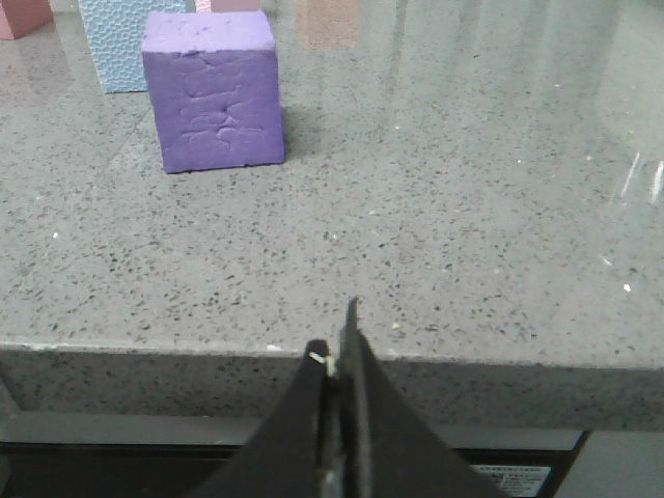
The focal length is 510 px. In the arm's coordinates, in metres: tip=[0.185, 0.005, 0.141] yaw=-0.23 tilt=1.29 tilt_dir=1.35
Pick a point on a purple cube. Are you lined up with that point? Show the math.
Purple cube: pixel (211, 62)
Going straight down, the gripper lands at: (344, 463)
Gap right in the picture ≈ -0.054 m
Gap up in the picture ≈ 0.151 m
Picture right, in the arm's axes = (cos(yaw), sin(yaw)) = (cos(-0.23), sin(-0.23)) = (0.974, -0.228)
Picture up, in the arm's axes = (-sin(yaw), cos(yaw)) = (0.228, 0.974)
Move = gap right × picture right + gap up × picture up = -0.054 × (0.974, -0.228) + 0.151 × (0.228, 0.974) = (-0.018, 0.159) m
Target = tip + move = (0.185, 0.005) + (-0.018, 0.159) = (0.167, 0.164) m
Distance to move = √((-0.018)² + 0.159²) = 0.160 m
Lined up (within 0.02 m)? 0.160 ≥ 0.02, so no
